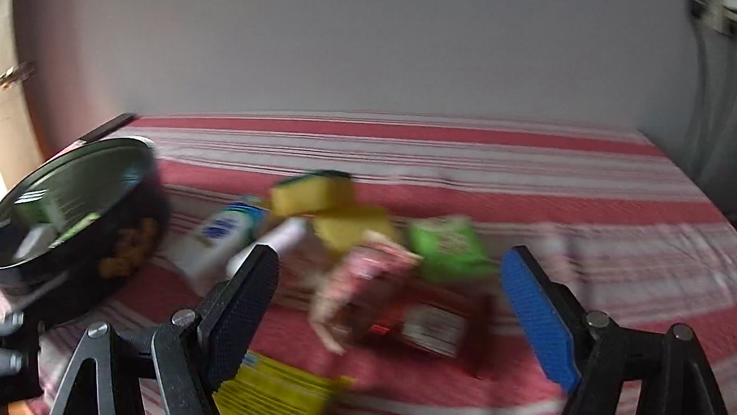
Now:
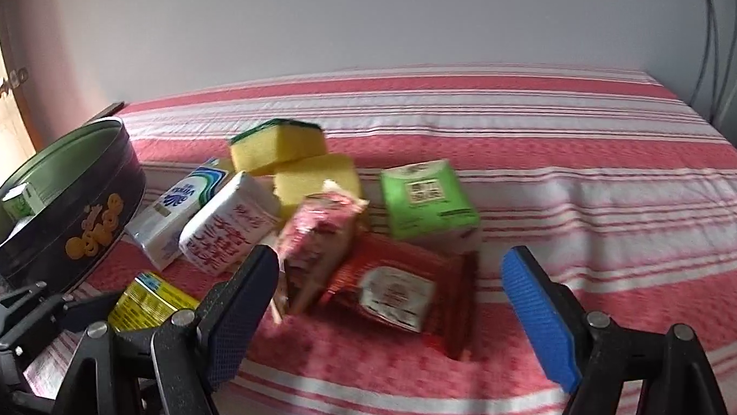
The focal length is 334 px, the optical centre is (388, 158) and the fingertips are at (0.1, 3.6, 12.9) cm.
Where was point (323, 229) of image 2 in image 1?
[383, 276]
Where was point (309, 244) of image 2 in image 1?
[371, 288]
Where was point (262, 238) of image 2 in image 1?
[310, 277]
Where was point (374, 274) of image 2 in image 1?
[415, 311]
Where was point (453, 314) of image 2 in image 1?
[475, 343]
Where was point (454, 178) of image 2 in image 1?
[474, 232]
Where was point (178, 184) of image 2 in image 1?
[216, 216]
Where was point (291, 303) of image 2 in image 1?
[350, 335]
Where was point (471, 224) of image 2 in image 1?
[488, 272]
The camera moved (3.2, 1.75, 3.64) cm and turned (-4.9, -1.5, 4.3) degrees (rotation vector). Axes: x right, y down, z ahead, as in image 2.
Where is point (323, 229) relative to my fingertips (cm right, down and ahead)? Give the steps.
In image 1: (383, 276)
Lens distortion: small
Without the rotation = (383, 276) rotated by (4.9, 1.5, -4.3) degrees = (399, 245)
Disparity in x = 399 - 323 = 76 px
Pixels from centre = 399 - 388 = 11 px
Depth = (focal length * move right - pixels from centre * move ahead) / disparity = (334 * 3.2 - 11 * 3.64) / 76 = (1068.8 - 40.04) / 76 = 1028.76 / 76 = 13.5 cm
Right of the camera: about -2.8 cm
Down from the camera: about 3.0 cm
Offset = (right, down, depth) - fingertips = (-2.8, 3.0, 13.5) - (0.1, 3.6, 12.9) = (-2.9, -0.6, 0.6) cm
Would closing now pinch that exact spot? maybe
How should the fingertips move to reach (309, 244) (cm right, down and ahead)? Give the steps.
In image 1: (371, 288)
Lens distortion: small
Without the rotation = (371, 288) rotated by (4.9, 1.5, -4.3) degrees = (389, 257)
Disparity in x = 389 - 309 = 80 px
Pixels from centre = 389 - 388 = 1 px
Depth = (focal length * move right - pixels from centre * move ahead) / disparity = (334 * 3.2 - 1 * 3.64) / 80 = (1068.8 - 3.64) / 80 = 1065.16 / 80 = 13.3 cm
Right of the camera: about -3.3 cm
Down from the camera: about 3.6 cm
Offset = (right, down, depth) - fingertips = (-3.3, 3.6, 13.3) - (0.1, 3.6, 12.9) = (-3.4, 0.0, 0.4) cm
Would closing now pinch that exact spot? maybe
